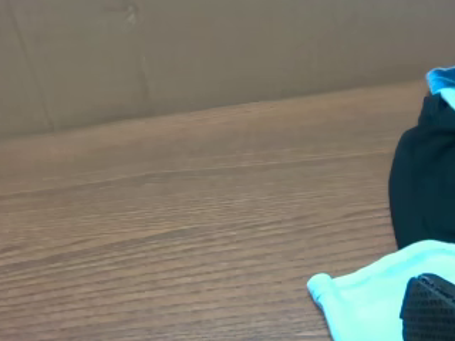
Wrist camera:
* **measured fingertip distance to the black cloth at (454,203):** 35.1 cm
